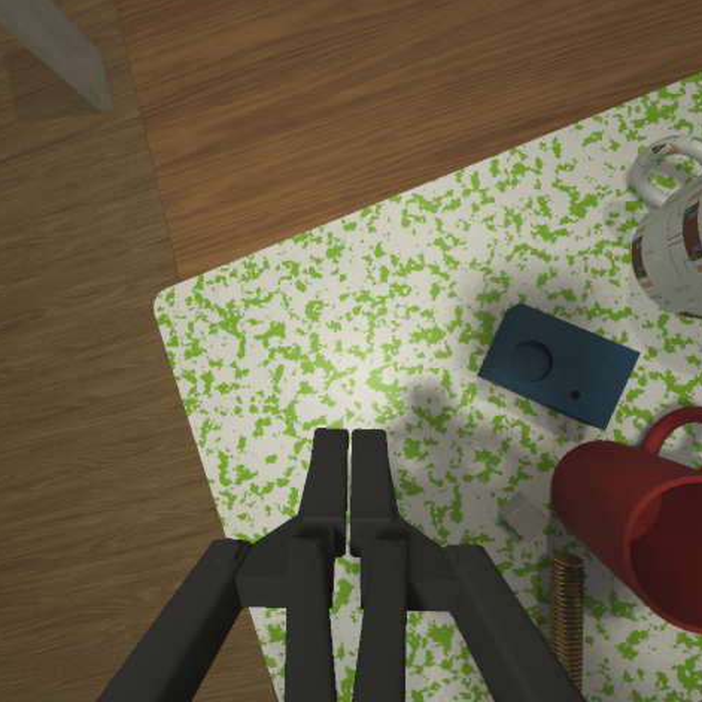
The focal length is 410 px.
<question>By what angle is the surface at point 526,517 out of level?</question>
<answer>0°.</answer>
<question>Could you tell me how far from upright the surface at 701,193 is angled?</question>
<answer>2°.</answer>
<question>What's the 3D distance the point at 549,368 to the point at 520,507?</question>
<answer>9.6 cm.</answer>
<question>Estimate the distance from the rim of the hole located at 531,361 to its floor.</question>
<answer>0.7 cm.</answer>
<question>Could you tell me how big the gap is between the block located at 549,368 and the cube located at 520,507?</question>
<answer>6.3 cm.</answer>
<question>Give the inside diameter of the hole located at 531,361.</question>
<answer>2.7 cm.</answer>
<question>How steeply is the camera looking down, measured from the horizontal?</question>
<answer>83°.</answer>
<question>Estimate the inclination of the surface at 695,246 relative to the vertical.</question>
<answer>2°.</answer>
